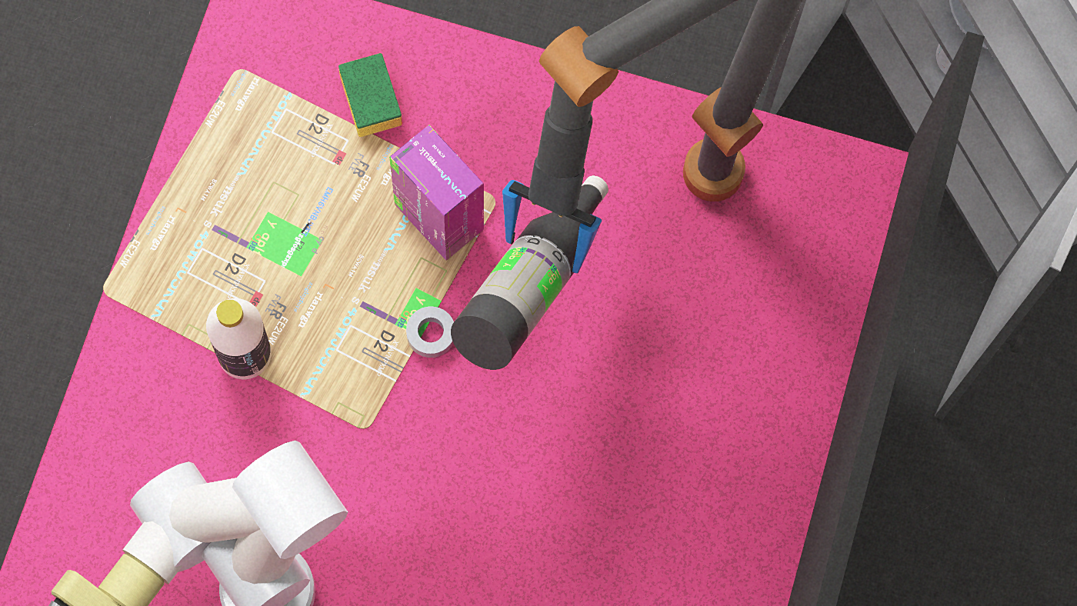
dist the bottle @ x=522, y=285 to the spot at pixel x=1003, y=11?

Best guess: 1.10 metres.

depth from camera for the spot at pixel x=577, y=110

2.48 metres or so.

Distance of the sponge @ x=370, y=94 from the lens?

2.92 metres from the camera.

